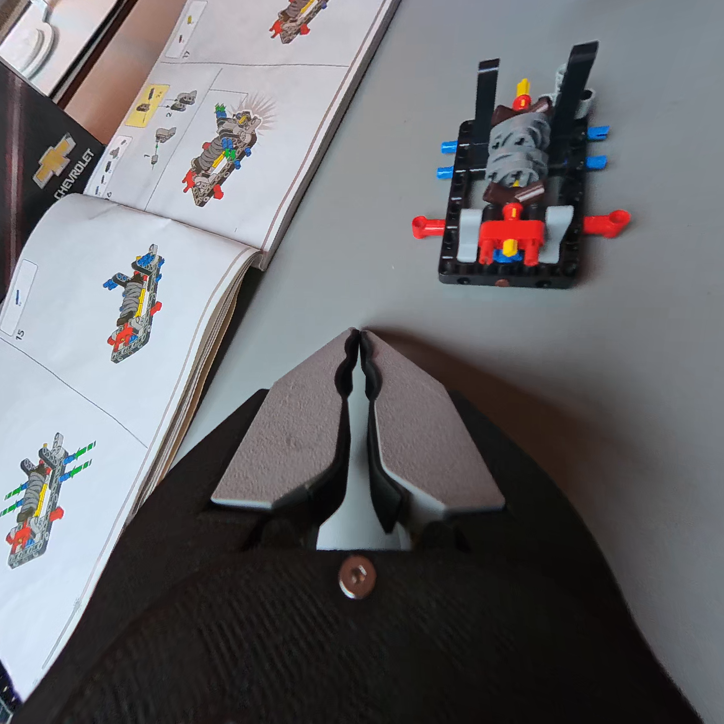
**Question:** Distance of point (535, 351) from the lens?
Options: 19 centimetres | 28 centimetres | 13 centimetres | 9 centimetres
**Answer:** 13 centimetres

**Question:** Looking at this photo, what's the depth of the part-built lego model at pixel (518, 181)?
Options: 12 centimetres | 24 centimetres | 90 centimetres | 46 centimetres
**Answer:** 12 centimetres

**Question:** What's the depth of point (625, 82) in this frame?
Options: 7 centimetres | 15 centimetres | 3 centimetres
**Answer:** 15 centimetres

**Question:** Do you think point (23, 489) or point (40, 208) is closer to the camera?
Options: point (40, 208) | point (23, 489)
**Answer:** point (23, 489)

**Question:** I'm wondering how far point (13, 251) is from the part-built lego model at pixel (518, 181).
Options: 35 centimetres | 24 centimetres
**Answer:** 35 centimetres

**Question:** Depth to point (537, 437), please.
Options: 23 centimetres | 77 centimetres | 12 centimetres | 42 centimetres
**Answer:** 12 centimetres

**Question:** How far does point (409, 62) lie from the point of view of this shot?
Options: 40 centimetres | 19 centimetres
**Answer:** 19 centimetres

